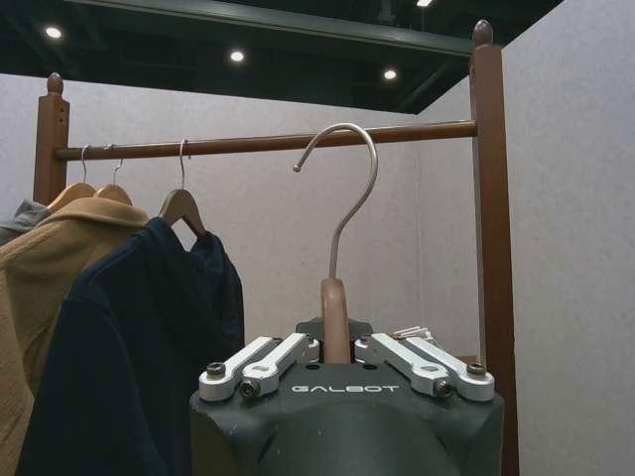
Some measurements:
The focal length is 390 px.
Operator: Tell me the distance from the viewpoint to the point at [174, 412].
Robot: Depth: 20.2 inches.
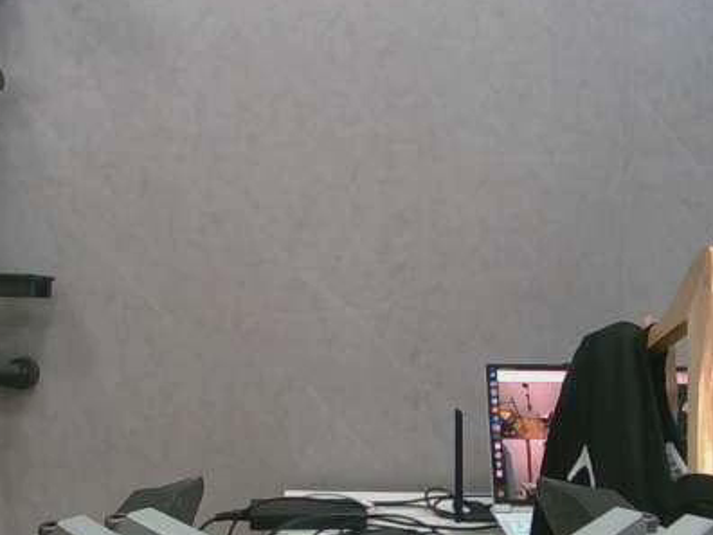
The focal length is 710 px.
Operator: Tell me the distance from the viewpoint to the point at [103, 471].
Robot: Depth: 50.4 inches.
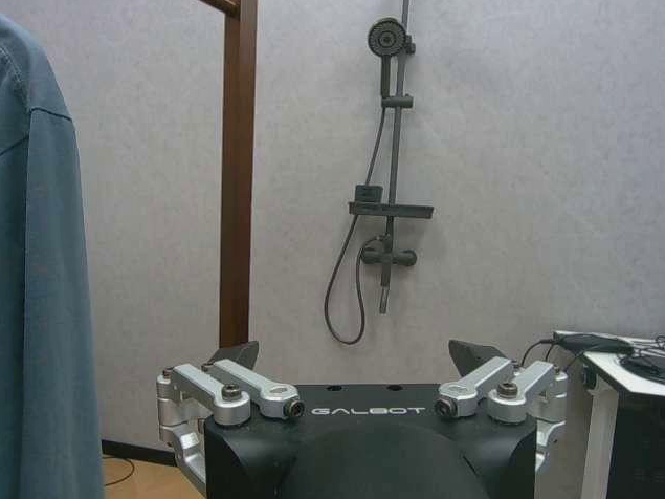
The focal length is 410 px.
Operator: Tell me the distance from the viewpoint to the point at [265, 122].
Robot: Depth: 60.1 inches.
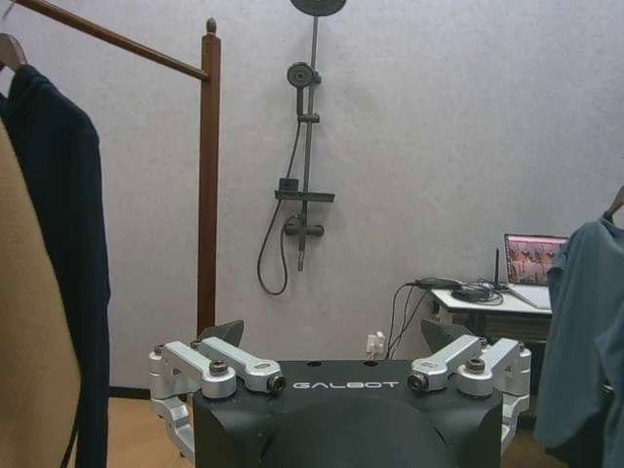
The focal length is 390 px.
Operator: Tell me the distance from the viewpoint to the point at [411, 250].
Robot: Depth: 73.8 inches.
